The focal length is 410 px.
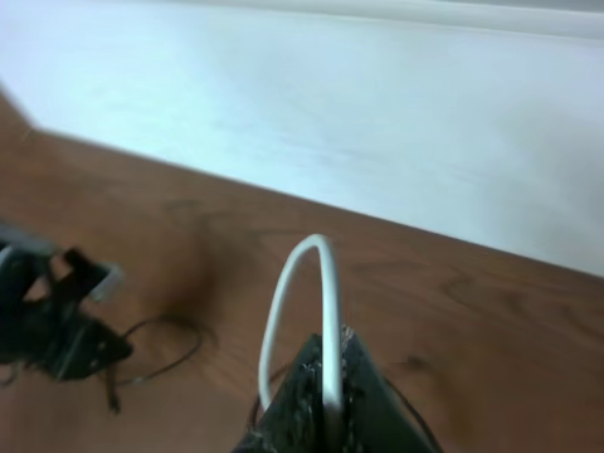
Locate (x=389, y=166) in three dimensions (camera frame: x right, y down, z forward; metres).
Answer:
(0.129, -0.088, 0.594)

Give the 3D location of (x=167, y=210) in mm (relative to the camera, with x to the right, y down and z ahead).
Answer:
(-262, -31, 818)

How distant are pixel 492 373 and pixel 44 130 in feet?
3.677

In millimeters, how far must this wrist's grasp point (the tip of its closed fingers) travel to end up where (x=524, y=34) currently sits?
405

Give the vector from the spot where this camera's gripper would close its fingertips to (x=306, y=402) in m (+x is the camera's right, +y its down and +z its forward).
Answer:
(-0.004, -0.007, -0.031)

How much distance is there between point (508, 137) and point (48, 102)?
0.929m

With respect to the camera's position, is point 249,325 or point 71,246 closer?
point 249,325

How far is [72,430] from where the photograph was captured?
59.5 cm

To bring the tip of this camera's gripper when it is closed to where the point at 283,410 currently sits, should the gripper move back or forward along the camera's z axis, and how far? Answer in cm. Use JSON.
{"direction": "back", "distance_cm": 3.3}

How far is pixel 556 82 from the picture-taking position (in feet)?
1.281

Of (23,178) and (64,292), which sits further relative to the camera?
(23,178)

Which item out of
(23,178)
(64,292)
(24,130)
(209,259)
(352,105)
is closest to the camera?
(64,292)

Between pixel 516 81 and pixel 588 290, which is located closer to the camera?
pixel 516 81

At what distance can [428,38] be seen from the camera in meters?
0.414

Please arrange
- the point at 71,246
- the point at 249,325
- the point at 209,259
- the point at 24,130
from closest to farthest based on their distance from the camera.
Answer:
the point at 249,325, the point at 209,259, the point at 71,246, the point at 24,130

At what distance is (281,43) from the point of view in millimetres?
504

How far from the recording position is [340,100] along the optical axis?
0.534 meters

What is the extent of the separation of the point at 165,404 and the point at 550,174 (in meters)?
0.600

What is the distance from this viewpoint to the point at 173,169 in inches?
35.08

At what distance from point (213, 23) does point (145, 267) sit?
0.431 m

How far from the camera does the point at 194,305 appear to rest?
677 millimetres

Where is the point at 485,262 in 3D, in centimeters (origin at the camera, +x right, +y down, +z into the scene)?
(28.6, 5.6, 62.1)

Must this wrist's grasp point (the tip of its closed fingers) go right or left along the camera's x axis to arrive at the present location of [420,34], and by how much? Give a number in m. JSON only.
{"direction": "right", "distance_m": 0.119}

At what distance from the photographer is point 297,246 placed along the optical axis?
707mm

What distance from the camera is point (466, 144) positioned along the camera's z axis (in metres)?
0.500

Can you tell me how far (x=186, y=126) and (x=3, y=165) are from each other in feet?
1.926

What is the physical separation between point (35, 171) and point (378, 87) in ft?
2.837
